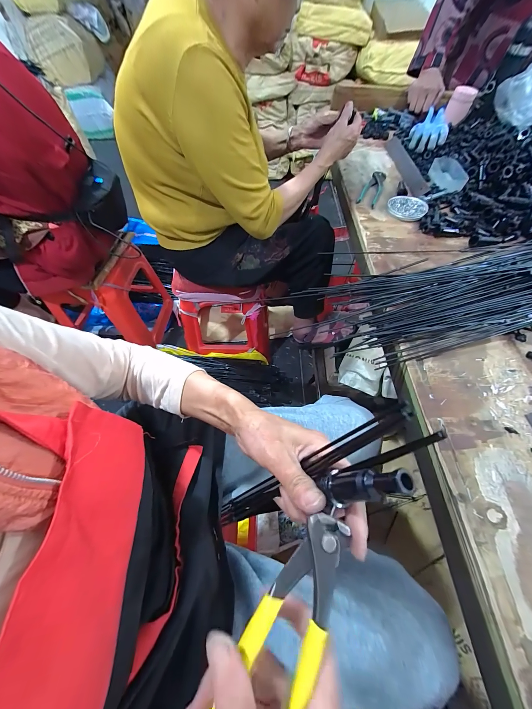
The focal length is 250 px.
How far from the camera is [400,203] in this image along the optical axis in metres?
0.598

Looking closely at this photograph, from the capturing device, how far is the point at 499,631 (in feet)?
0.780

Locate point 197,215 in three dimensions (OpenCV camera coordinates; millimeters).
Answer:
(-170, -346, 627)

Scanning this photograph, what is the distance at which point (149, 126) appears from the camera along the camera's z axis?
1.606 ft

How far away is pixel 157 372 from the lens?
32.9cm

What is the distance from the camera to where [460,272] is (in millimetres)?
468

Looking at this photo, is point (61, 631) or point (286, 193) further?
point (286, 193)

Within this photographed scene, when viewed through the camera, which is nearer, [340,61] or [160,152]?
[160,152]

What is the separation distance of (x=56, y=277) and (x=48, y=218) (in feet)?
0.560

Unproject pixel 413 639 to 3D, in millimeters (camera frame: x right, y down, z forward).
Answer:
(155, 299, 263)

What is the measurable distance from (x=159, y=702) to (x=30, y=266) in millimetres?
921

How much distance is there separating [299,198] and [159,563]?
2.388ft

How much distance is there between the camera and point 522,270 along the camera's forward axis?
437 millimetres

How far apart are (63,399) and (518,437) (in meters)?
0.518

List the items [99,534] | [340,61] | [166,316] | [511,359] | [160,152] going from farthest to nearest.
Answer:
[340,61] > [166,316] > [160,152] > [511,359] > [99,534]

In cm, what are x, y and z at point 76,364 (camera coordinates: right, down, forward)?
(-19.9, 1.0, 26.4)

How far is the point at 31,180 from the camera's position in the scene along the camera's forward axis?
57.6 centimetres

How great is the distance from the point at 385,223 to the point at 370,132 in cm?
47.3

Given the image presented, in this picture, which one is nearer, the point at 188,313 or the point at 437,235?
the point at 437,235

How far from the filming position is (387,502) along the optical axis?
90.0 cm

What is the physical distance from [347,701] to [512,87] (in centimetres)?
129.0

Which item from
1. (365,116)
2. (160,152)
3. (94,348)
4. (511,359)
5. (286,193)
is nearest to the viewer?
(94,348)

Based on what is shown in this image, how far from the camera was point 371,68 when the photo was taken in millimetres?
1376
